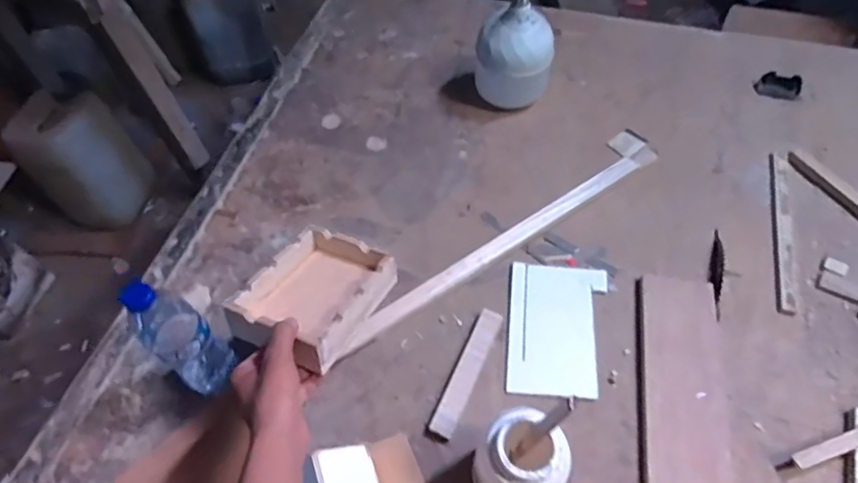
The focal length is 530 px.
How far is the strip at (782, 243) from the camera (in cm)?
83.8
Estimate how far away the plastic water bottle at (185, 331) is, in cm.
63.4
